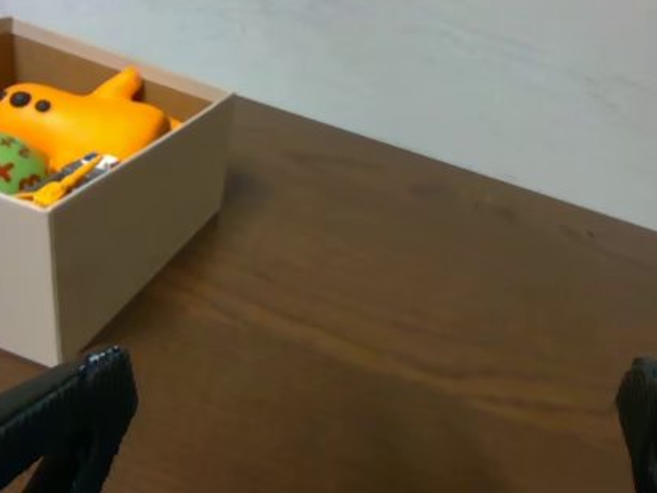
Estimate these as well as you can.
Figure out the distance from the fingertips to the yellow toy near column 74, row 125. (in centimeters) Number only.
32.0
